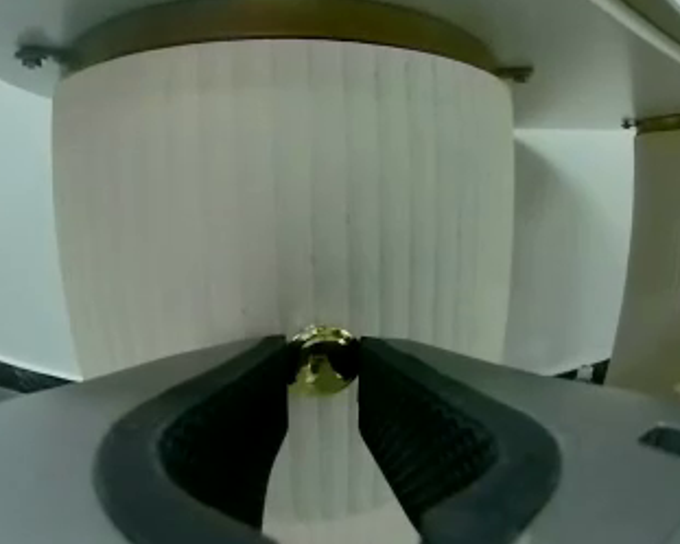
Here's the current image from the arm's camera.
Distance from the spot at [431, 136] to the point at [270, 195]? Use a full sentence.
The distance from the point at [270, 195] to the spot at [431, 136] is 6.9 cm.
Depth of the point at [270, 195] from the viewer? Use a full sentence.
The range from the camera to the point at [270, 195] is 11.5 cm.
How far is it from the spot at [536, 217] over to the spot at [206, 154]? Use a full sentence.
The 3D distance between the spot at [536, 217] and the spot at [206, 154] comes to 78.1 cm.
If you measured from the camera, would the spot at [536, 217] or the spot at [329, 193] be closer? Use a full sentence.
Measured from the camera, the closer of the spot at [536, 217] and the spot at [329, 193] is the spot at [329, 193].
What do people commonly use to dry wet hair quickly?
A hair dryer
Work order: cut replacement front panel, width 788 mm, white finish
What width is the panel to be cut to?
788 mm
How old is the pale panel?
Can't tell from the photo.
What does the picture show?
A gripper with dark fingers is closed around a shiny round object in front of a pale, streaked panel.
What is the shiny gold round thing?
It looks like a small metal knob.
